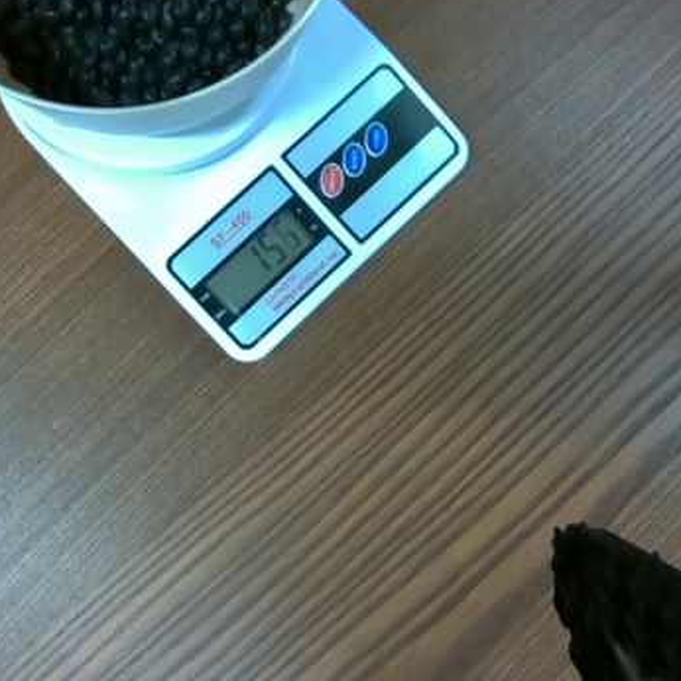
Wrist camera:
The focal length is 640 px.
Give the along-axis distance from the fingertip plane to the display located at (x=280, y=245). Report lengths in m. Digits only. 0.210
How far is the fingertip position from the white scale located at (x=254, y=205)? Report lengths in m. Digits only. 0.217
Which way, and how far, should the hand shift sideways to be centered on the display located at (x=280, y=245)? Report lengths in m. 0.002 to the right
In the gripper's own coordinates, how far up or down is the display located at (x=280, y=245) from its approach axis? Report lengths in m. 0.023 down
